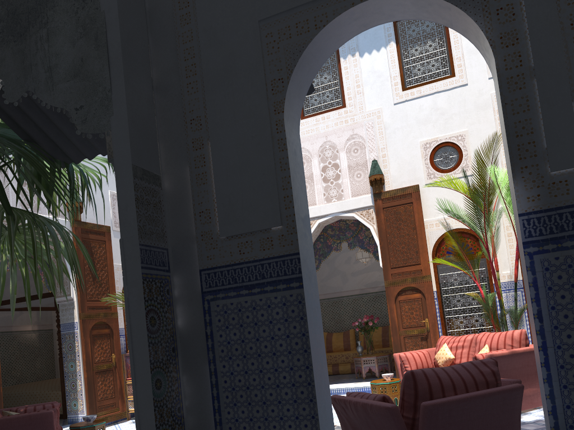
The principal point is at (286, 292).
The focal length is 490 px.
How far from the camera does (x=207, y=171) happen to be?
190 cm

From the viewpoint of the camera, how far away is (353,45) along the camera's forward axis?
6495 millimetres

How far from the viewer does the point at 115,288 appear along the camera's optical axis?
6543mm

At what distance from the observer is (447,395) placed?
87.7 inches

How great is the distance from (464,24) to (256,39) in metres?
0.75

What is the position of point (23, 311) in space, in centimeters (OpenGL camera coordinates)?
(-435, -31, -811)

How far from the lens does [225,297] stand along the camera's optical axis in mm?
1859

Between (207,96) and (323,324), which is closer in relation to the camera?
(207,96)

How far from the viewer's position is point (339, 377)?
7.72 meters

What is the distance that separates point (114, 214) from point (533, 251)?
616 cm

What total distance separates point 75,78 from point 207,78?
0.48 metres

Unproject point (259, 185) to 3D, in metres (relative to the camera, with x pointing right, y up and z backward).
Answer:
(-0.10, 0.39, -1.81)

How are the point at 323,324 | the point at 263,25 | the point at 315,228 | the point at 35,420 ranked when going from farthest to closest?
the point at 323,324, the point at 315,228, the point at 35,420, the point at 263,25

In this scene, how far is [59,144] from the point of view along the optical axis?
2.98 m

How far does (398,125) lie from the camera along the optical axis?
20.5 ft

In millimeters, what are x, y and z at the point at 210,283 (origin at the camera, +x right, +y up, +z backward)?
(-294, 34, -1886)

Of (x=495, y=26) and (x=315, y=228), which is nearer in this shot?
(x=495, y=26)

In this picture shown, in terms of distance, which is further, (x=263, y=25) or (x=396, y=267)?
(x=396, y=267)

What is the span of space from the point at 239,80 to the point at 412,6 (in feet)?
2.17

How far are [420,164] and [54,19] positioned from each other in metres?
5.03

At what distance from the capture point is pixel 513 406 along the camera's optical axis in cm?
231

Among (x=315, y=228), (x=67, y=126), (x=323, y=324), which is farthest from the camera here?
(x=323, y=324)

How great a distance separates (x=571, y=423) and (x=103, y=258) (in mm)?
5839
